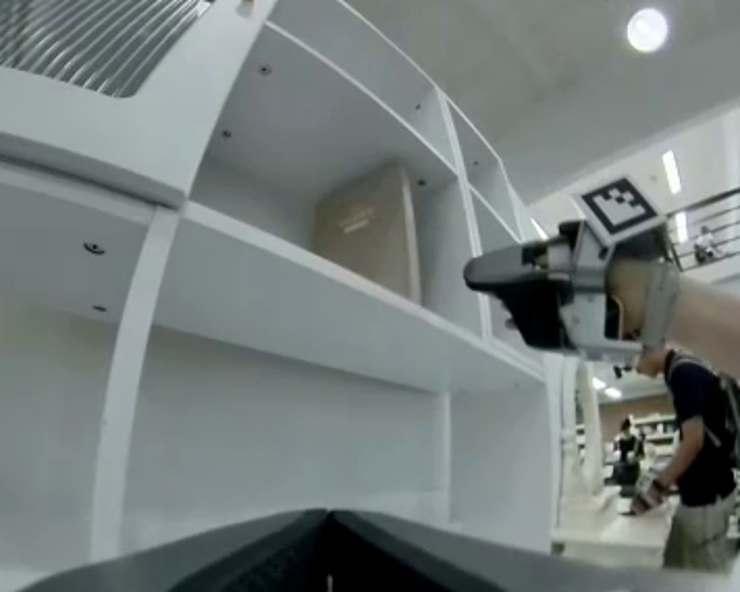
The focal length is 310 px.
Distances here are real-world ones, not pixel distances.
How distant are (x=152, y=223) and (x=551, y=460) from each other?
74.8 cm

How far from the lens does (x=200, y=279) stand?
254 mm

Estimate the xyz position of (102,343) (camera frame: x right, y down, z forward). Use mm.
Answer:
(-331, 48, 304)

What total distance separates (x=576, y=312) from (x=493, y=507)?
0.571 m

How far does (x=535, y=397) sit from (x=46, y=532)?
86.3 centimetres

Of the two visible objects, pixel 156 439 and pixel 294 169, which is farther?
pixel 294 169

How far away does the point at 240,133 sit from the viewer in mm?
468

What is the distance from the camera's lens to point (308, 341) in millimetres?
410

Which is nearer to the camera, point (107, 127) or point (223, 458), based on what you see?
point (107, 127)

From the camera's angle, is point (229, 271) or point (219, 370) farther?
point (219, 370)

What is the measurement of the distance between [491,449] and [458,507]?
167 mm

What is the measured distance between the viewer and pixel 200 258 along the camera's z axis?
22.6 cm

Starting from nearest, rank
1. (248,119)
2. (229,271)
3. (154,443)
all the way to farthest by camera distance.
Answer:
1. (229,271)
2. (154,443)
3. (248,119)

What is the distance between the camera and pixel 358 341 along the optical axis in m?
0.409

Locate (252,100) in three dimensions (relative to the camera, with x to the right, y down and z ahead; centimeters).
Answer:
(-16.1, -29.5, 42.0)

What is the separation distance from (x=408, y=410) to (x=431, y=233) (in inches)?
14.92

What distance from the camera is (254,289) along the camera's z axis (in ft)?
0.905

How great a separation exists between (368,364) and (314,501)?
25.7cm

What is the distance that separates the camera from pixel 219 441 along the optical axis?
15.01 inches

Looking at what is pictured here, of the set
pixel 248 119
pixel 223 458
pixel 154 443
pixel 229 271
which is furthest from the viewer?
pixel 248 119

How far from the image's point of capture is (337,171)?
22.12 inches

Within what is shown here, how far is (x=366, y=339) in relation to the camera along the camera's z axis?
15.90 inches

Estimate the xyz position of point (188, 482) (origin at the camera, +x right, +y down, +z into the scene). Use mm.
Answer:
(-244, 250, 330)
